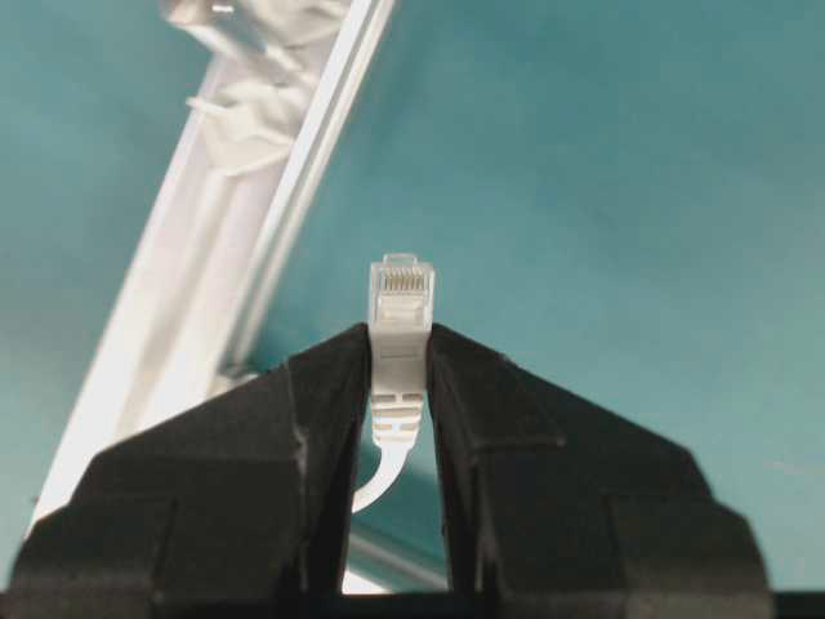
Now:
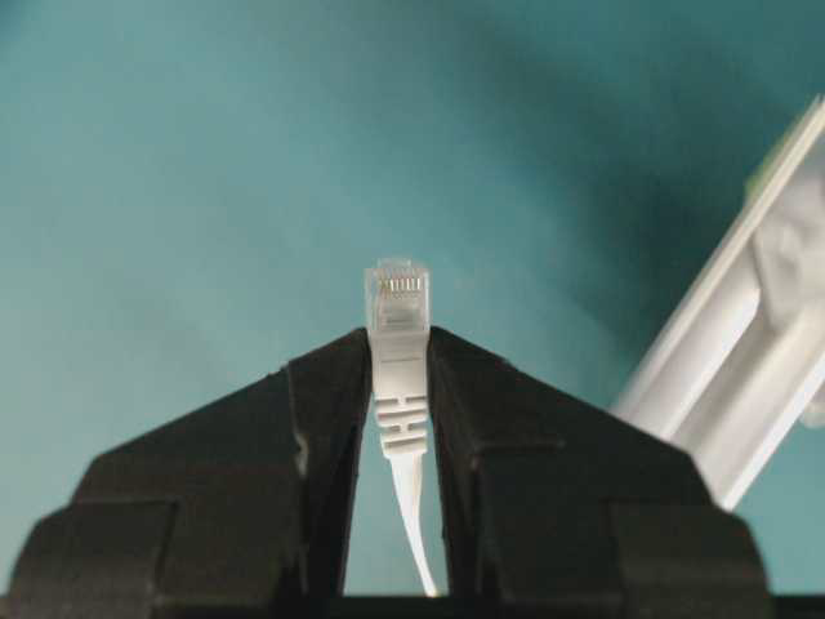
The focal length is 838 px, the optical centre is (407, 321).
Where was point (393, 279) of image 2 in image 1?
moved
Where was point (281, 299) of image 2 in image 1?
out of view
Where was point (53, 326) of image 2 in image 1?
out of view
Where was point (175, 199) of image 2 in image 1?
out of view
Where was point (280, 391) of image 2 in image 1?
on the gripper
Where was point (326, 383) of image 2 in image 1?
on the gripper
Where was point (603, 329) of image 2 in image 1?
out of view
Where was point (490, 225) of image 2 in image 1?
out of view
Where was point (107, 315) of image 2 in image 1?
out of view
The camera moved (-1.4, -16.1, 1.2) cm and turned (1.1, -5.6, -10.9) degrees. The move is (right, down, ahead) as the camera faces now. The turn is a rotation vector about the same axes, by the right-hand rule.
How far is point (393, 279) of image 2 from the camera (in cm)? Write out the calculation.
In image 1: it moved, so can't triangulate
Depth by eye ~ 15.0 cm
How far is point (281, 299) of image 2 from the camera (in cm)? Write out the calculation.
In image 1: out of view, so can't triangulate
Depth by eye ~ 23.0 cm
